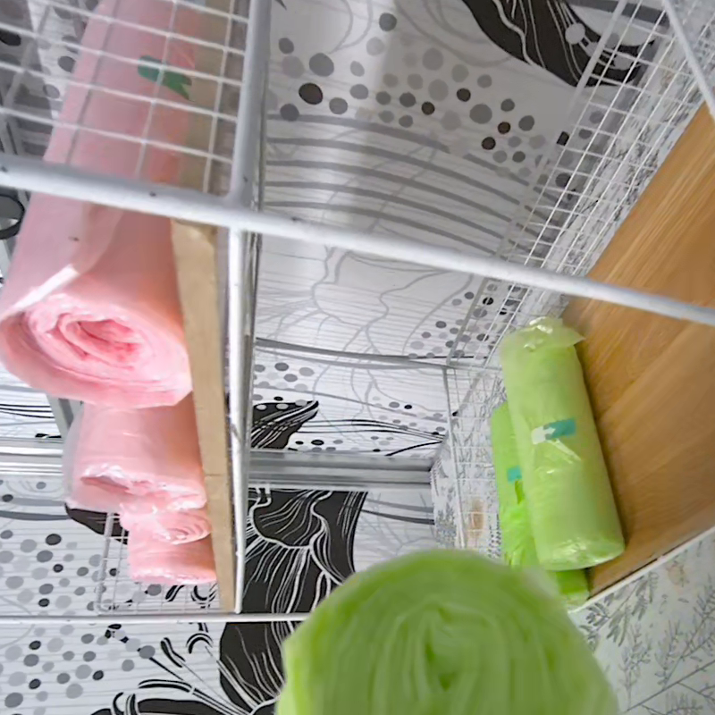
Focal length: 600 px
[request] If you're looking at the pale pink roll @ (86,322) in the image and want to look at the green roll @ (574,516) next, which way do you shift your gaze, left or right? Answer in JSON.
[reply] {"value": "right"}
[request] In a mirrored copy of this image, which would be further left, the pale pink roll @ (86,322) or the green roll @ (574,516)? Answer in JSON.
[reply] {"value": "the green roll"}
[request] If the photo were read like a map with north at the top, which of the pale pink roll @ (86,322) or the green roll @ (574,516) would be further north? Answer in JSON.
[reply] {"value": "the pale pink roll"}
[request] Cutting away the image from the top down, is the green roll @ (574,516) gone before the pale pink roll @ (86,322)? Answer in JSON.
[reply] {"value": "no"}
